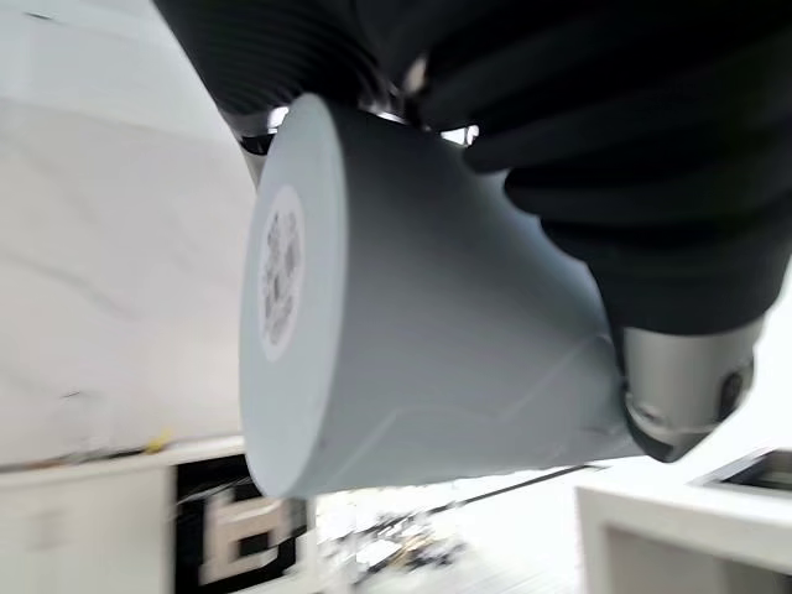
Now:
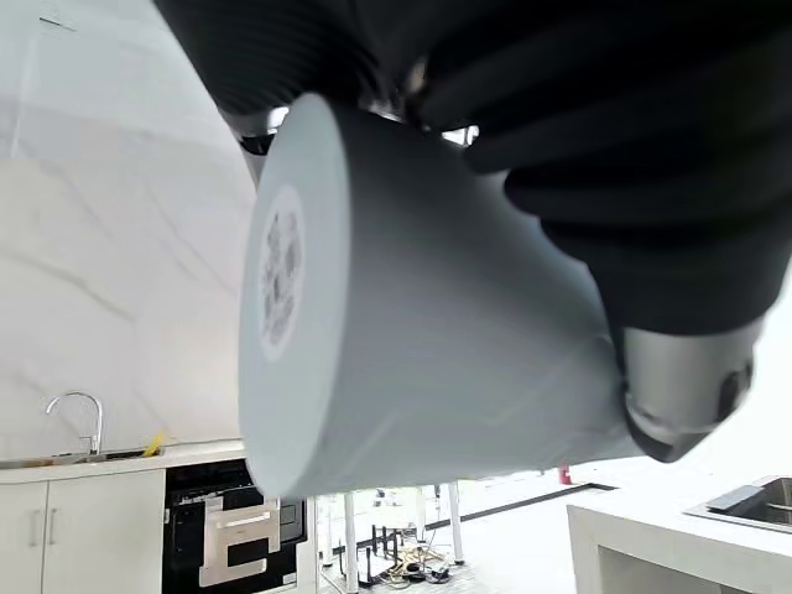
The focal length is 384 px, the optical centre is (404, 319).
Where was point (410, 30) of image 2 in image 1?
on the gripper
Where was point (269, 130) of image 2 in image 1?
on the gripper
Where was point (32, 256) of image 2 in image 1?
[31, 255]
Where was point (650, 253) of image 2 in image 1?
on the gripper
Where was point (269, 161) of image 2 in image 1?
on the gripper
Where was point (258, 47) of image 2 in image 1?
on the gripper
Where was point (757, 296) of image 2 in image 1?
on the gripper
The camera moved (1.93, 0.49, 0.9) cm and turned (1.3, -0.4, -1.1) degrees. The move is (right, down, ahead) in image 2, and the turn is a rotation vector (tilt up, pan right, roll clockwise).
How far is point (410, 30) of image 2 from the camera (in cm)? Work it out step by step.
Match in image 1: it moves with the camera, so can't triangulate
Depth ≈ 5.3 cm
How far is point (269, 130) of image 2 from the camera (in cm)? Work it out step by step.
Match in image 1: it moves with the camera, so can't triangulate
Depth ≈ 8.7 cm
